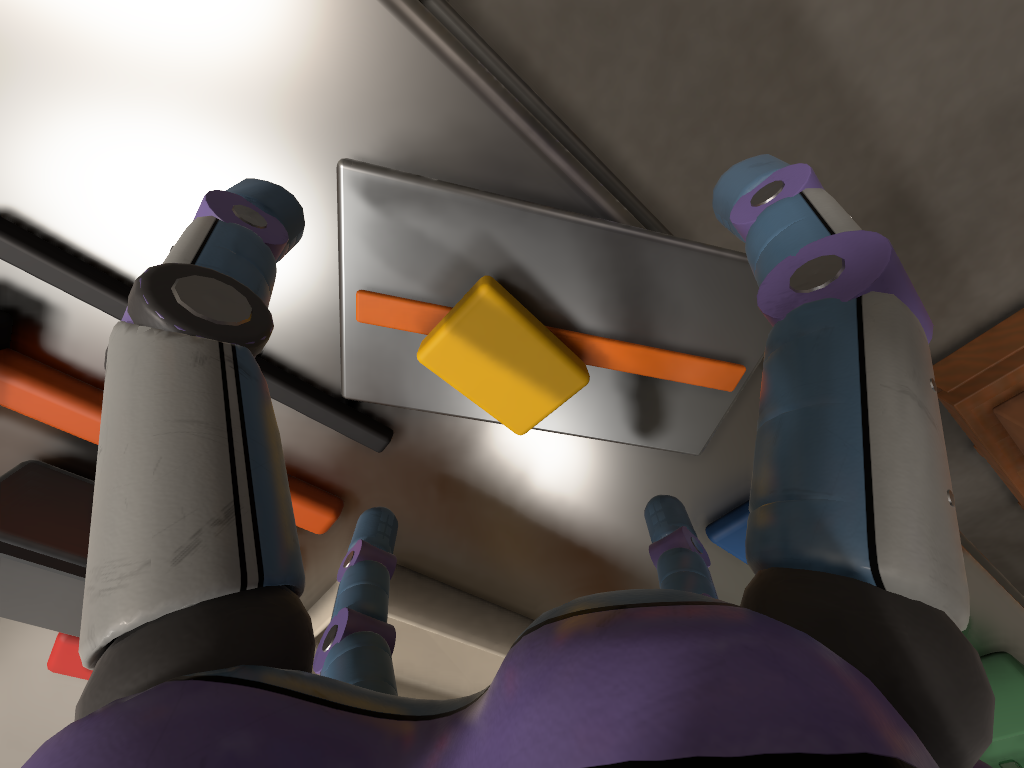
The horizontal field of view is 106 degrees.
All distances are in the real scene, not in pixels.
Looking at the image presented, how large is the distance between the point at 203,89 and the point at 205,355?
15.0 cm

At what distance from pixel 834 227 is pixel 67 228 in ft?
0.926

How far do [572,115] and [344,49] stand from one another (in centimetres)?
87.5

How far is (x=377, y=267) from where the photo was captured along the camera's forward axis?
0.176 m

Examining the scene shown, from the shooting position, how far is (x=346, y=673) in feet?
0.403

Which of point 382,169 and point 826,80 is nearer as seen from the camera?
point 382,169

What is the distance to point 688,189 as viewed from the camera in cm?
93.6

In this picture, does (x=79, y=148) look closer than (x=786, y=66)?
Yes

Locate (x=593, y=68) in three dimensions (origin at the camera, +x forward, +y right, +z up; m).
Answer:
(0.811, 0.171, 0.660)

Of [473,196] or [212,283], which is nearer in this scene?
[212,283]

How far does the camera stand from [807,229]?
0.083 meters

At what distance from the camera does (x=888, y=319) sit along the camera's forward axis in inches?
2.38

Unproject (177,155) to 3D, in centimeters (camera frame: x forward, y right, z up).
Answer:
(15.8, -13.7, 9.3)

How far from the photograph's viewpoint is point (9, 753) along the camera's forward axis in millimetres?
529

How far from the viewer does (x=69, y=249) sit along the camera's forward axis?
0.582ft

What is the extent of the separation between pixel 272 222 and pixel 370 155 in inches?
2.79

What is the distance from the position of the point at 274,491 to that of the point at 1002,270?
1.726 meters

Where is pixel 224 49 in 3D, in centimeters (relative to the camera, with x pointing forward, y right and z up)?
(14.1, -10.5, 12.2)

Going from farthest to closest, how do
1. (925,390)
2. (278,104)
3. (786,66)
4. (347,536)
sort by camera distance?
1. (786,66)
2. (347,536)
3. (278,104)
4. (925,390)

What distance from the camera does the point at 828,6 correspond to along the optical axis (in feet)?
2.509

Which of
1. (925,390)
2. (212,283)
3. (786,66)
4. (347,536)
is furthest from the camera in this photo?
(786,66)

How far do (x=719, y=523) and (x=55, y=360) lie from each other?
41.7 cm

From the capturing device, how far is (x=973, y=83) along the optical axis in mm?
834
